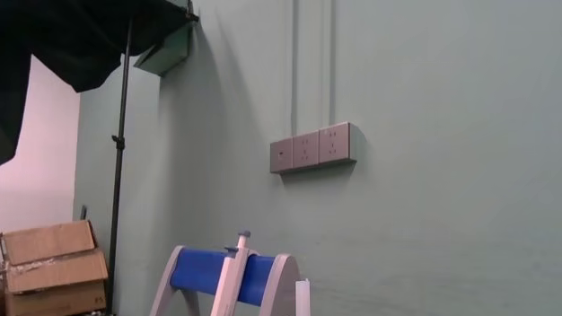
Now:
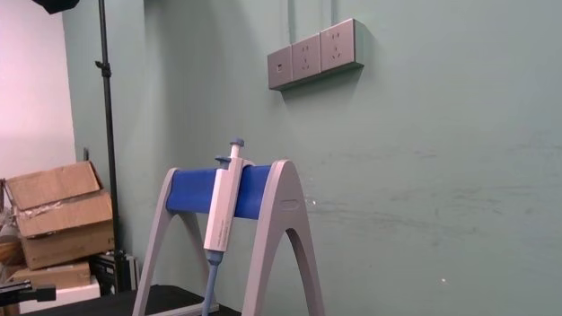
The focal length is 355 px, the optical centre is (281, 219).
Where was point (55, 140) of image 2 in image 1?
[55, 196]
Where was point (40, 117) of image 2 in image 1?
[45, 173]
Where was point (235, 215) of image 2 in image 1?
[238, 299]
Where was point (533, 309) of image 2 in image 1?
out of view
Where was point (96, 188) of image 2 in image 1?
[91, 247]
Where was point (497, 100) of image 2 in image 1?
[472, 204]
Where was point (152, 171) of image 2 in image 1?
[149, 235]
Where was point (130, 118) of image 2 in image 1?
[134, 183]
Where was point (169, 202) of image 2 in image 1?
[173, 278]
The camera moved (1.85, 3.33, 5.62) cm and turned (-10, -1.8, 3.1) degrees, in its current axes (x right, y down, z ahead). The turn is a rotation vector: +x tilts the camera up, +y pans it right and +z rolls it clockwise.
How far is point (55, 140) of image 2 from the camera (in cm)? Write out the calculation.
Match in image 1: (55, 196)
Lens distortion: small
Without the rotation = (55, 196) rotated by (10, 1.8, -3.1) degrees = (63, 146)
Disparity in x = 63 − 55 = 8 px, too small to triangulate
Estimated depth ≈ 240.1 cm
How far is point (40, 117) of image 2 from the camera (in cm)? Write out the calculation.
Match in image 1: (45, 173)
Lens distortion: small
Without the rotation = (45, 173) rotated by (10, 1.8, -3.1) degrees = (49, 123)
Disparity in x = 49 − 40 = 9 px, too small to triangulate
Estimated depth ≈ 233.3 cm
